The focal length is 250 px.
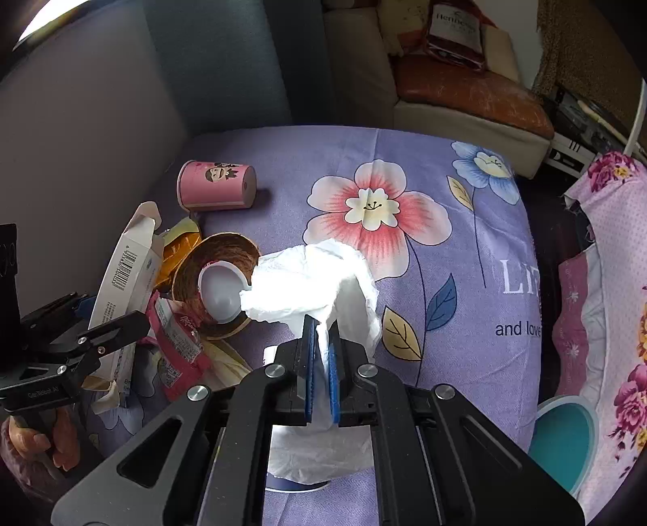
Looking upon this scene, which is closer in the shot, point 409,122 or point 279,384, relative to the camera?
point 279,384

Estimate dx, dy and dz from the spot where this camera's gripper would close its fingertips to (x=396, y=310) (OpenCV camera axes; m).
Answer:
(0.066, 0.007, 0.078)

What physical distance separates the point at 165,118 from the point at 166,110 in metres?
0.018

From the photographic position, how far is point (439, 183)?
27.5cm

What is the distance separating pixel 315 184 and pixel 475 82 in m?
0.857

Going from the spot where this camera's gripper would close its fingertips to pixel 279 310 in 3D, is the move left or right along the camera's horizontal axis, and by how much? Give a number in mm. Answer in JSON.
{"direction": "left", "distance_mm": 22}

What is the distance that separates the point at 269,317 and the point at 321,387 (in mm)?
48

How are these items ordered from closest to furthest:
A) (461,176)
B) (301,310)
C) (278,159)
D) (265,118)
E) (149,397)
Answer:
(301,310) < (149,397) < (461,176) < (278,159) < (265,118)

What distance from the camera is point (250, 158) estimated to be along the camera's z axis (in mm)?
354

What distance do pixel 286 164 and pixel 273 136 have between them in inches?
3.58

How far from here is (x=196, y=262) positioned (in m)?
0.236

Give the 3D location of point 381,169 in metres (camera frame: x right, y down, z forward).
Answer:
(0.080, -0.117, 0.297)

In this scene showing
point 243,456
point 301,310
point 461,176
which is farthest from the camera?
point 461,176

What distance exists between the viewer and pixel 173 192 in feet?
1.145

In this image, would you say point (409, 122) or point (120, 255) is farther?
point (409, 122)

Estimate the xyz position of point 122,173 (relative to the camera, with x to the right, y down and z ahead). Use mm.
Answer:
(-342, -152, 312)

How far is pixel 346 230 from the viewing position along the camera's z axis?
0.260 meters

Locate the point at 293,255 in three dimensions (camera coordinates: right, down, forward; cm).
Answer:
(-1.5, -0.3, 14.5)

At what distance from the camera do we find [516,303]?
7.27 inches

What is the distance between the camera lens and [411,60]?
2.349 feet

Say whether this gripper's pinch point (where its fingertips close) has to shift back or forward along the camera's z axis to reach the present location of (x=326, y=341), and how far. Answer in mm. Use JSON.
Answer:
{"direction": "back", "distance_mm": 28}

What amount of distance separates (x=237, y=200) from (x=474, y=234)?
10.60 inches

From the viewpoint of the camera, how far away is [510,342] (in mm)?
171

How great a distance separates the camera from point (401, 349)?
0.191 meters

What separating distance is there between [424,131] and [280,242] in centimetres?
76.5

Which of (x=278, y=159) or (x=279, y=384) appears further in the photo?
(x=278, y=159)

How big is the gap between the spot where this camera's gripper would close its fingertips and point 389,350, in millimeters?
94
